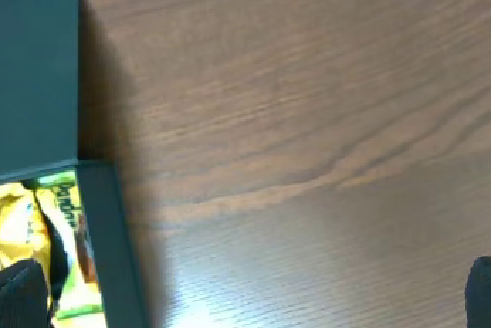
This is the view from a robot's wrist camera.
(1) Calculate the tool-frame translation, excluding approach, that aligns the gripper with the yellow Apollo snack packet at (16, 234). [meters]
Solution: 0.191m to the left / 0.163m down.
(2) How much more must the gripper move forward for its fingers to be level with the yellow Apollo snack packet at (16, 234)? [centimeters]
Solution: Approx. 22.7cm.
